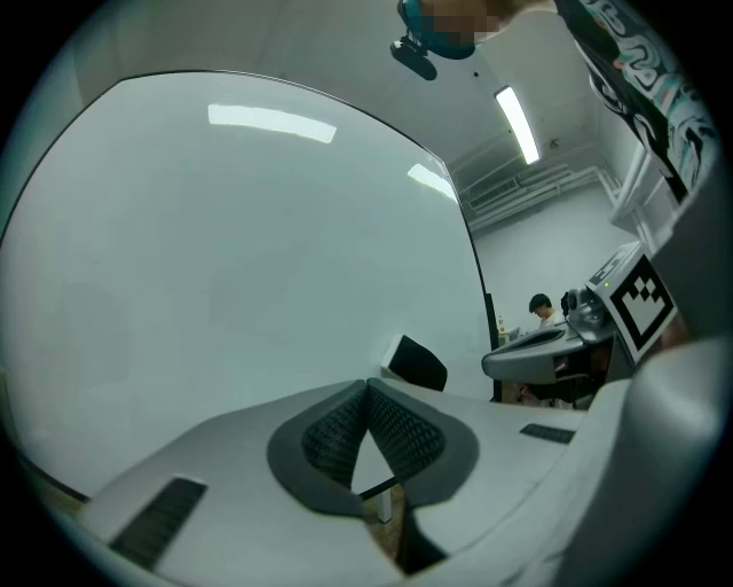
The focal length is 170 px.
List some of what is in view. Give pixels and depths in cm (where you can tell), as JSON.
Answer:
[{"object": "person", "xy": [541, 306]}, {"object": "eraser", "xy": [416, 364], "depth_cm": 22.2}]

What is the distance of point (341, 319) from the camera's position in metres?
0.212

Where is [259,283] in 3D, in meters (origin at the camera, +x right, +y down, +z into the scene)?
(-0.116, -0.010, 0.170)

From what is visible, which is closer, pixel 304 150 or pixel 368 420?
pixel 368 420

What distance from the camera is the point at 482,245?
3.040 m

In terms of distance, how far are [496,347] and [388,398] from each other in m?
0.513

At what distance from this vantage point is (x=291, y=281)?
18.9cm

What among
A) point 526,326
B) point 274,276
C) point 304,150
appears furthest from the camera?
point 526,326

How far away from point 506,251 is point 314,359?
12.289 feet

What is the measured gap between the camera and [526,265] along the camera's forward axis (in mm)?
2390

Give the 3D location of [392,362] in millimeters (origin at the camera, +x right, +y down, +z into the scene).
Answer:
(33, 90, 211)

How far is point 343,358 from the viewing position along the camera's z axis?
0.201m

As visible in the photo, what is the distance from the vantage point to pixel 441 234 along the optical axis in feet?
1.282

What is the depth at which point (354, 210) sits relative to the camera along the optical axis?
0.858ft

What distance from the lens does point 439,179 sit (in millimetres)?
485

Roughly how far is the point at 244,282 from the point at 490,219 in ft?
12.377

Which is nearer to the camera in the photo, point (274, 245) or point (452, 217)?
point (274, 245)

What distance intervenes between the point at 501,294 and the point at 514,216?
153.6 cm
